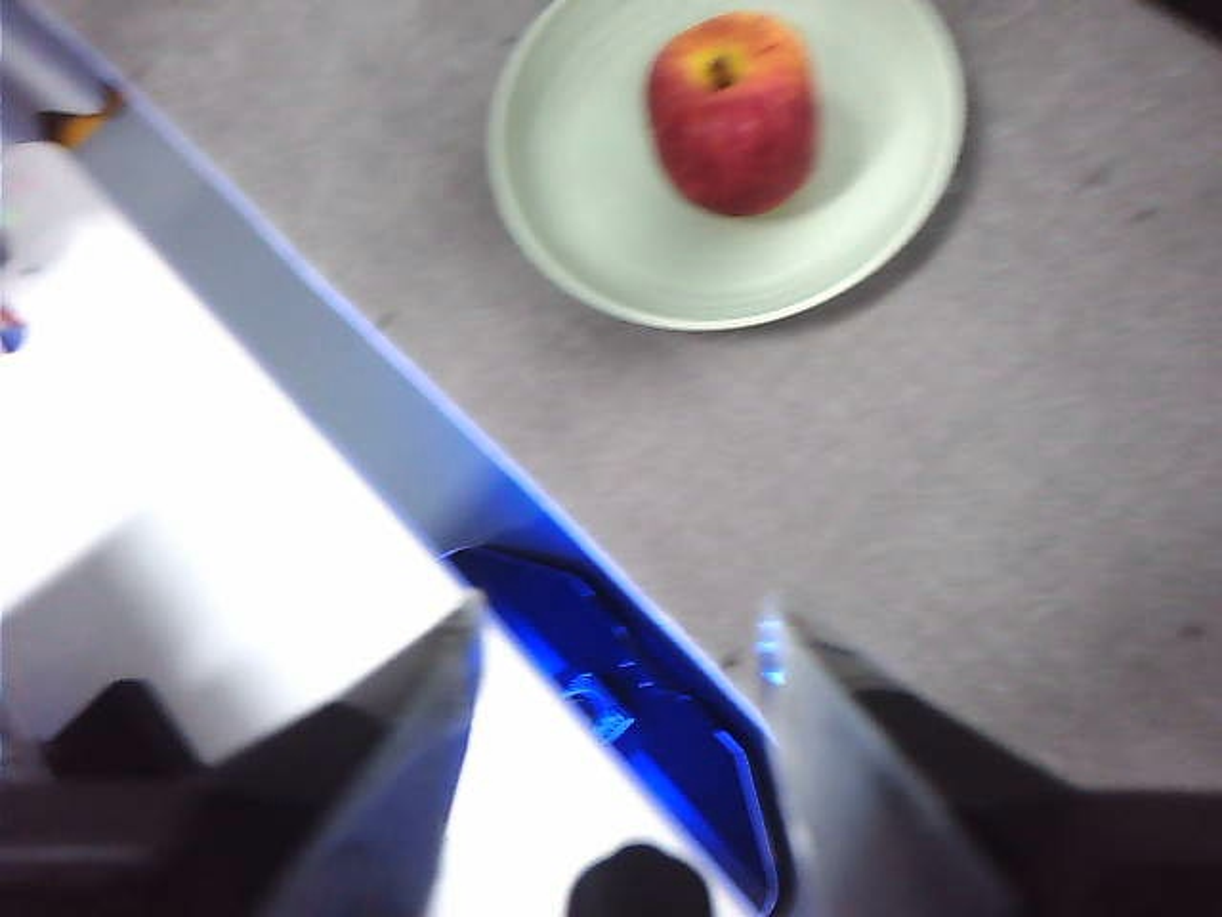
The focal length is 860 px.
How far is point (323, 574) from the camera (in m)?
0.373
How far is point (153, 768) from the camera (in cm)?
36.1
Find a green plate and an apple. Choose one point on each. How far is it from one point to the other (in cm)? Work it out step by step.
Green plate: at (592, 209), depth ≈ 39.7 cm
Apple: at (732, 85), depth ≈ 31.7 cm
Difference in the image plane ≈ 5.9 cm
Depth difference = 39.7 - 31.7 = 8.0 cm
Total distance = √(difference in the image plane² + depth difference²) = √(5.9² + 8.0²) = 9.9 cm
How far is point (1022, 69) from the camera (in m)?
0.376
